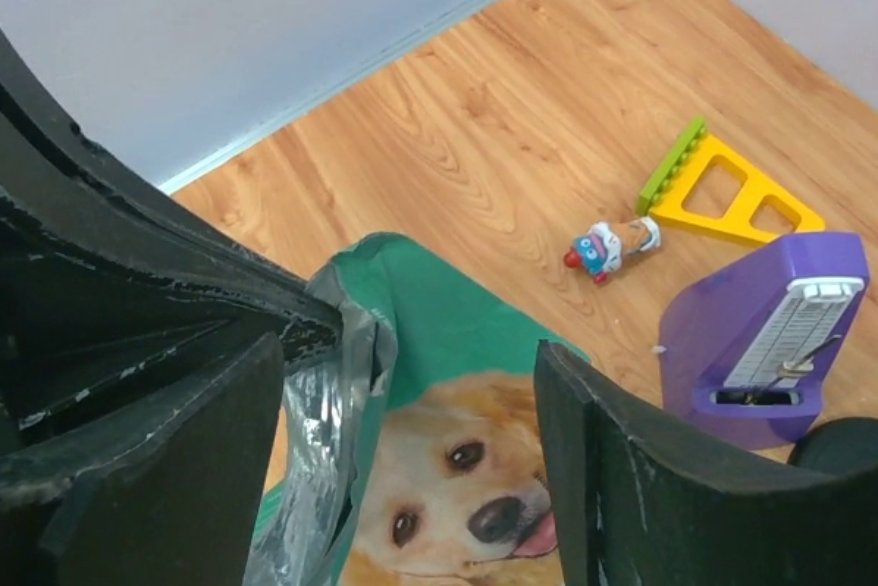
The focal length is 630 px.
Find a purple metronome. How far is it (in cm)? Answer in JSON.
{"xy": [759, 320], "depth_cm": 33.6}
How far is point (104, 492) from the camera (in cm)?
7.0
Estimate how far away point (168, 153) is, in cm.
67.3
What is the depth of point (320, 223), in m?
0.59
